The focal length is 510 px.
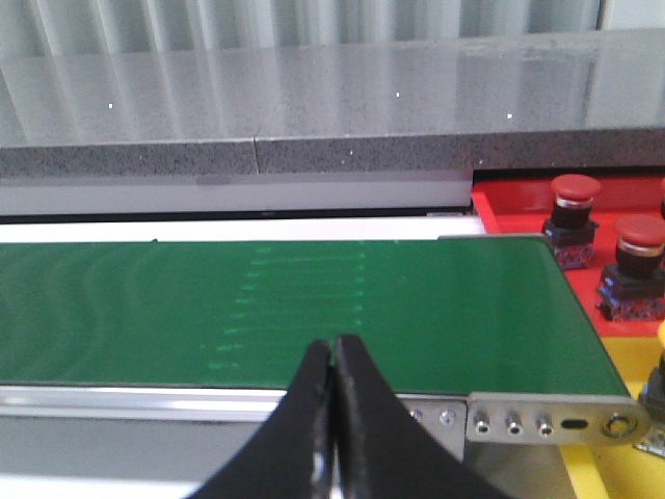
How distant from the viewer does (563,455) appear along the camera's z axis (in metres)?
0.26

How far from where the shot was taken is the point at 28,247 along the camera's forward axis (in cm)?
39.6

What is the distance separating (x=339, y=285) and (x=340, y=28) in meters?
0.88

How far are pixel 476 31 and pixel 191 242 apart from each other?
0.90m

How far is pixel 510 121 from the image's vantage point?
52.3 centimetres

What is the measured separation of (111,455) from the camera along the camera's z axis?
28.6cm

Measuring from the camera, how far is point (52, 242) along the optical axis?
1.312ft

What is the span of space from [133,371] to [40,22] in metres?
1.16

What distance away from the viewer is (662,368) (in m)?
0.28

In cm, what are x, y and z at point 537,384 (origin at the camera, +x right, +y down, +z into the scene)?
(10.0, 7.0, 24.7)

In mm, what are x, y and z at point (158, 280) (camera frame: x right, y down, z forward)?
(-115, 29, 345)

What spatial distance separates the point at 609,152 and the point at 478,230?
0.461 ft

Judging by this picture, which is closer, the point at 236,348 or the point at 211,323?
the point at 236,348

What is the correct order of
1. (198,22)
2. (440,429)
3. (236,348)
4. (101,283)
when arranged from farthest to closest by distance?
(198,22)
(101,283)
(236,348)
(440,429)

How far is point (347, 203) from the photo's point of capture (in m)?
0.57

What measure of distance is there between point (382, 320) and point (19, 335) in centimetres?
21.3

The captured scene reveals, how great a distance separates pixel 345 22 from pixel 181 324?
3.040 feet

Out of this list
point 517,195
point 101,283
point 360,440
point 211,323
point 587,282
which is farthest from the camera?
point 517,195

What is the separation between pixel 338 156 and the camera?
0.52m

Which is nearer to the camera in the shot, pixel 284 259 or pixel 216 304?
pixel 216 304

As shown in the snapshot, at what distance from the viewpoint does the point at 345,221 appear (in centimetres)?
56.0

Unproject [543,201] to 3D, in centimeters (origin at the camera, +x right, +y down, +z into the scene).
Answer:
(22.3, -3.8, 53.3)

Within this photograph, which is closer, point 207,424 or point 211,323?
point 207,424
